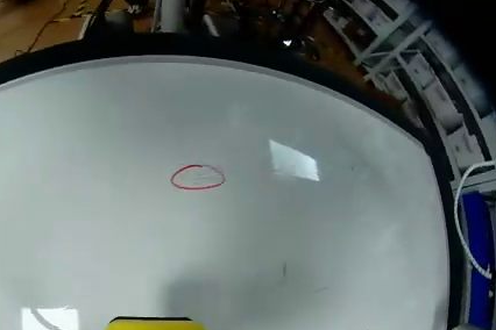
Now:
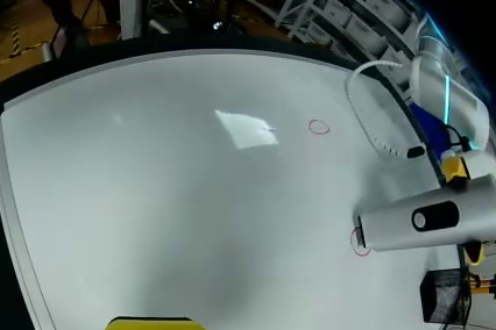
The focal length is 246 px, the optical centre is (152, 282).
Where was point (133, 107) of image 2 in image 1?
out of view
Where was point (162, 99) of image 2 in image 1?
[0, 138]
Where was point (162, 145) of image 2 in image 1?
out of view
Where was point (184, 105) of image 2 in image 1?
[12, 146]
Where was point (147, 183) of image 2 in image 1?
out of view
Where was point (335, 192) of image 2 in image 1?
[154, 287]
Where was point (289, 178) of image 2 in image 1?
[72, 253]
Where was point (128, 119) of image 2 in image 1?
out of view
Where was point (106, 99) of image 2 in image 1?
out of view
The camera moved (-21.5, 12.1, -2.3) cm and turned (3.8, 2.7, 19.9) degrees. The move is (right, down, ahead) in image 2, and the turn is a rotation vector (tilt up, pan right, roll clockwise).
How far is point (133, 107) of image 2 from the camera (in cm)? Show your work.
Match in image 1: out of view, so can't triangulate
Estimated depth ~ 20.6 cm
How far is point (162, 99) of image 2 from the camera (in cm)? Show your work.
Match in image 1: (0, 138)
Lens distortion: too large to triangulate
Estimated depth ~ 20.7 cm
